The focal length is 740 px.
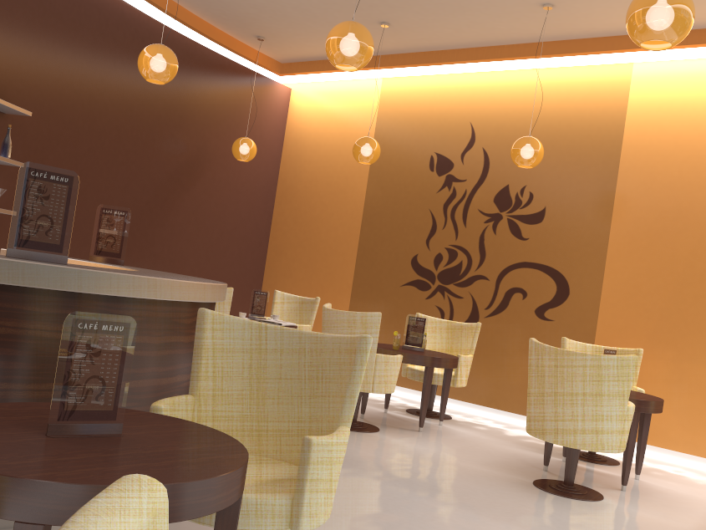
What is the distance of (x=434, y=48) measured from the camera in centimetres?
843

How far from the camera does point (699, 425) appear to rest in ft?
22.7

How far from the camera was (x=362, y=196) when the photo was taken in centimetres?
943

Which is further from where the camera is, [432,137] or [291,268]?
[291,268]

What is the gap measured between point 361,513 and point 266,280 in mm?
6490

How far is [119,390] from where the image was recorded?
2.07m

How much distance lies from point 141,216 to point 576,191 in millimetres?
4766

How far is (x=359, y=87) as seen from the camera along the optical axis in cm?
964

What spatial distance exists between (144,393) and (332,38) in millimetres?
2333

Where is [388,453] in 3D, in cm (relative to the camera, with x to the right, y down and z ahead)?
(26, 140, 551)

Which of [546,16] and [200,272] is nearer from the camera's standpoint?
[546,16]

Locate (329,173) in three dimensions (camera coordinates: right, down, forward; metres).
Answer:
(-0.31, -1.21, 9.77)

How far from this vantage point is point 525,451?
642cm

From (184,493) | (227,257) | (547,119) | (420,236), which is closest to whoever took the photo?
(184,493)

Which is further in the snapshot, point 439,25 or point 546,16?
point 439,25

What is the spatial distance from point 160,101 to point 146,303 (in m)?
5.54

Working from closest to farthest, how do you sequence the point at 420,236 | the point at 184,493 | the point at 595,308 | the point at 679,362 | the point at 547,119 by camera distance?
the point at 184,493 < the point at 679,362 < the point at 595,308 < the point at 547,119 < the point at 420,236

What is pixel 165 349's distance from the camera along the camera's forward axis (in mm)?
3559

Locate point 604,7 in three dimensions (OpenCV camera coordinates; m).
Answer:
(2.26, -2.31, 6.70)

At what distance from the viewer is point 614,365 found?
4.82m

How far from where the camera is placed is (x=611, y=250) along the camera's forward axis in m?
7.55

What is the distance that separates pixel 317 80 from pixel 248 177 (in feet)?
5.32

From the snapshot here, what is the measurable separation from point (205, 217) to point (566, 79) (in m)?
4.54
